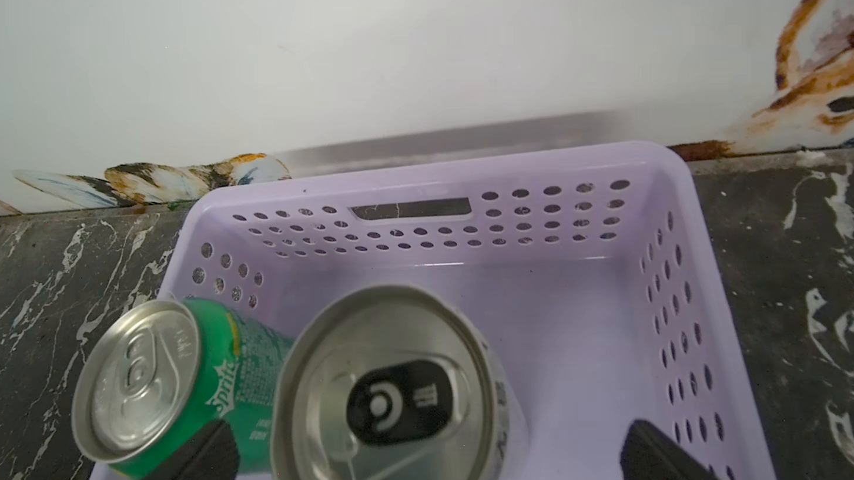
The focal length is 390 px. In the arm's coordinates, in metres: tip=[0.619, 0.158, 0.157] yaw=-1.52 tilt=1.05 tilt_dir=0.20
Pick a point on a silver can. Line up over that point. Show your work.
Silver can: at (401, 433)
Spot straight below the gripper: (431, 439)
Offset right in the picture ≈ -0.005 m
Offset up in the picture ≈ 0.001 m
Picture right, in the arm's axes = (cos(yaw), sin(yaw)) = (cos(-1.52), sin(-1.52)) = (0.051, -0.999)
Picture up, in the arm's axes = (-sin(yaw), cos(yaw)) = (0.999, 0.051)
Move = offset right · picture right + offset up · picture up = -0.005 · (0.051, -0.999) + 0.001 · (0.999, 0.051) = (0.001, 0.005) m
Goal = tip + move = (0.619, 0.158) + (0.001, 0.005) = (0.620, 0.163) m
Length of the move = √(0.001² + 0.005²) = 0.005 m
Lined up before moving (within 0.02 m)? 0.005 < 0.02, so yes
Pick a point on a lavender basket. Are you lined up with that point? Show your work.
Lavender basket: at (561, 244)
Spot straight below the gripper: (431, 439)
Offset right in the picture ≈ 0.049 m
Offset up in the picture ≈ 0.102 m
Picture right, in the arm's axes = (cos(yaw), sin(yaw)) = (cos(-1.52), sin(-1.52)) = (0.051, -0.999)
Picture up, in the arm's axes = (-sin(yaw), cos(yaw)) = (0.999, 0.051)
Move = offset right · picture right + offset up · picture up = 0.049 · (0.051, -0.999) + 0.102 · (0.999, 0.051) = (0.104, -0.044) m
Goal = tip + move = (0.619, 0.158) + (0.104, -0.044) = (0.723, 0.114) m
Length of the move = √(0.104² + (-0.044)²) = 0.113 m
Lined up (within 0.02 m)? 0.113 ≥ 0.02, so no
